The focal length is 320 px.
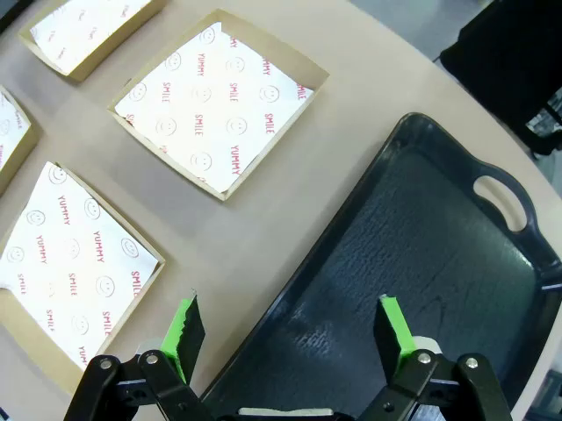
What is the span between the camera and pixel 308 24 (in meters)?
0.300

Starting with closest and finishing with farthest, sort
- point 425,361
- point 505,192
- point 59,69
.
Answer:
point 425,361 → point 59,69 → point 505,192

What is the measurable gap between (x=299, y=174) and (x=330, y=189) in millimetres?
29

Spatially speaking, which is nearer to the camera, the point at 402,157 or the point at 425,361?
the point at 425,361

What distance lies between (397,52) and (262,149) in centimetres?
20.1

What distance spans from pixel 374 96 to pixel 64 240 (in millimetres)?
320

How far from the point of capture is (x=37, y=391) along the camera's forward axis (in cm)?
20.2

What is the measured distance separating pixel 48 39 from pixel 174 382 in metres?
0.392

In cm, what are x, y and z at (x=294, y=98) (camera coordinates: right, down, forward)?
(1.2, -10.9, 27.9)

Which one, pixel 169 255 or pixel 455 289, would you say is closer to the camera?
pixel 169 255

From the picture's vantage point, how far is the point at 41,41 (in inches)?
10.05

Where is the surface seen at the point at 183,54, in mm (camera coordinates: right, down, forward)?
(-93, -154, 265)

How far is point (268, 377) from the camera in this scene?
0.230 metres

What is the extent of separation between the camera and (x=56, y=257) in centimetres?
22.8

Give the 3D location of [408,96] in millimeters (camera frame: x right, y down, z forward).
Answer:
(133, -127, 300)

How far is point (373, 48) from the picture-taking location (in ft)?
1.005

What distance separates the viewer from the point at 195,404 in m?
0.077

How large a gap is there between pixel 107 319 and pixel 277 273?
148 millimetres

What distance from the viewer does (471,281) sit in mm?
269

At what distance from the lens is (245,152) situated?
0.264m

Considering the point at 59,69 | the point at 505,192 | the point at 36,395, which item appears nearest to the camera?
the point at 36,395

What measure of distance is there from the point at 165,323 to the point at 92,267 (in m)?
0.078

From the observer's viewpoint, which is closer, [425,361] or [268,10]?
[425,361]
